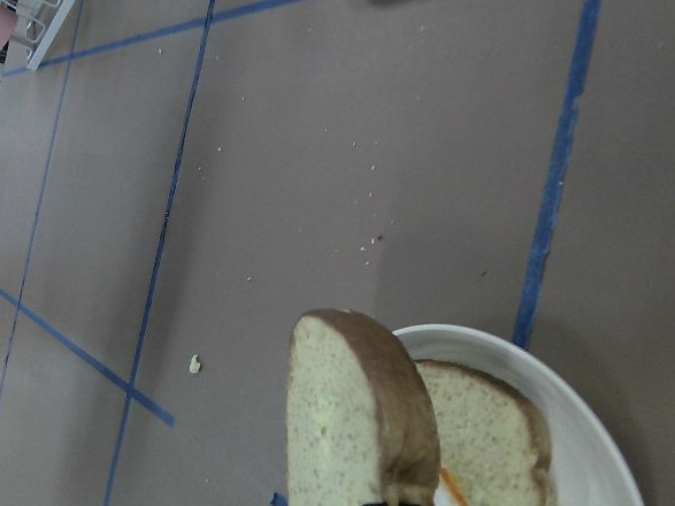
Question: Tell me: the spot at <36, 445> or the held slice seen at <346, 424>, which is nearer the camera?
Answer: The held slice seen at <346, 424>

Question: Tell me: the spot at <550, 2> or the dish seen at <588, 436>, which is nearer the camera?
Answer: The dish seen at <588, 436>

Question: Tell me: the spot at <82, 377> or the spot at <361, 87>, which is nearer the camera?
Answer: The spot at <361, 87>

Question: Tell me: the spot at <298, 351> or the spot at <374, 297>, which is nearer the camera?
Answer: The spot at <298, 351>

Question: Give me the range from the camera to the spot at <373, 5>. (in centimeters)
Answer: About 38.8 centimeters

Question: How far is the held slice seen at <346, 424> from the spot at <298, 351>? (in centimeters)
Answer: About 4.0 centimeters

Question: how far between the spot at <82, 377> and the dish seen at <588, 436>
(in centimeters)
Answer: About 59.3 centimeters

